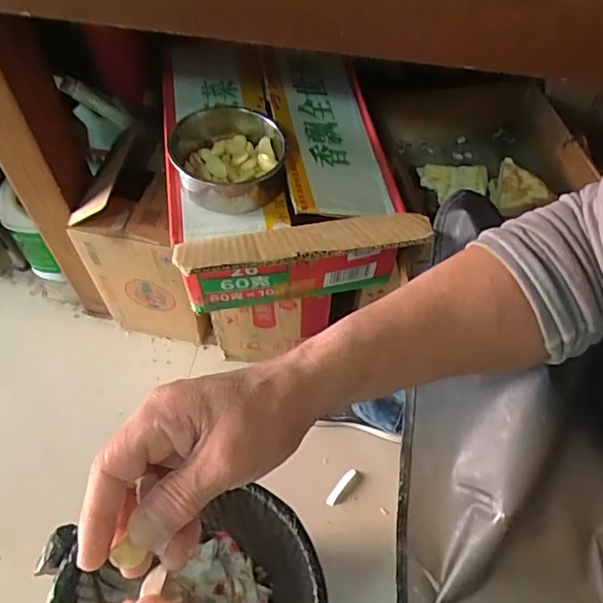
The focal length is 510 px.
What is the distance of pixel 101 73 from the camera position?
3.392 ft

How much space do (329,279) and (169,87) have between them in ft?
1.104

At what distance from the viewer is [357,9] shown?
0.425 meters

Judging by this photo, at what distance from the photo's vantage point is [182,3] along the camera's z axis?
465 mm

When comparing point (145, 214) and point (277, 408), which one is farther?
point (145, 214)

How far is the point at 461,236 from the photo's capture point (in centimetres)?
43.6

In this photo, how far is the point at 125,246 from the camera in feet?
2.401

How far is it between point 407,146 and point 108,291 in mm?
540

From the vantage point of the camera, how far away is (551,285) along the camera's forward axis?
320 millimetres

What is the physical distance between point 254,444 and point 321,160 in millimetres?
399

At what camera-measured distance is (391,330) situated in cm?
30.5

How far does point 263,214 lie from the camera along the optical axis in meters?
0.554

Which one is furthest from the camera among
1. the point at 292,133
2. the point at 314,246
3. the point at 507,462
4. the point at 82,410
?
the point at 82,410

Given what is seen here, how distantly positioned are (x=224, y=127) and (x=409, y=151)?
12.32 inches

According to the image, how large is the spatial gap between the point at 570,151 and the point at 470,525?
1.718 ft

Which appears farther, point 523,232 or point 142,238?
point 142,238

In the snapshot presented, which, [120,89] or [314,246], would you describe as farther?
[120,89]

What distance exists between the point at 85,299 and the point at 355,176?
59.7 cm

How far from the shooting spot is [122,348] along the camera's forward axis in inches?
36.49

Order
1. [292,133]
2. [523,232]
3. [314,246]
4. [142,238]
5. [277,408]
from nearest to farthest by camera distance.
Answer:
[277,408]
[523,232]
[314,246]
[292,133]
[142,238]

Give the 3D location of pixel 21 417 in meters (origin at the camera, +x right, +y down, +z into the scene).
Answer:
(-0.465, 0.192, 0.846)

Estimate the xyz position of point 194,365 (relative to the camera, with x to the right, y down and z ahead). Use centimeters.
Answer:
(-19.4, 11.7, 92.6)

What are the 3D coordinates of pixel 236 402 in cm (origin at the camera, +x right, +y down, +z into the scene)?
(-3.4, 5.3, 26.6)
